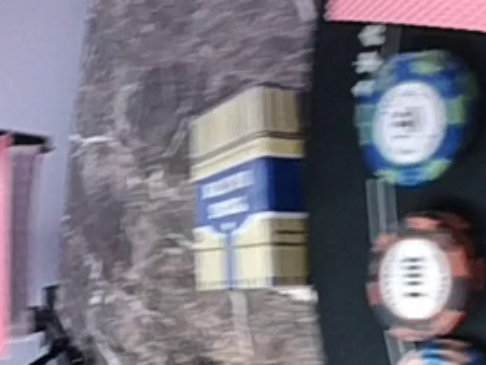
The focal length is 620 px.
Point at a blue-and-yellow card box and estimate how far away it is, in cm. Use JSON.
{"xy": [246, 147], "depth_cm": 27.2}
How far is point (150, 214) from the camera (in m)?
0.42
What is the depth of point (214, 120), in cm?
29.9
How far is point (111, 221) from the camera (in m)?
0.49
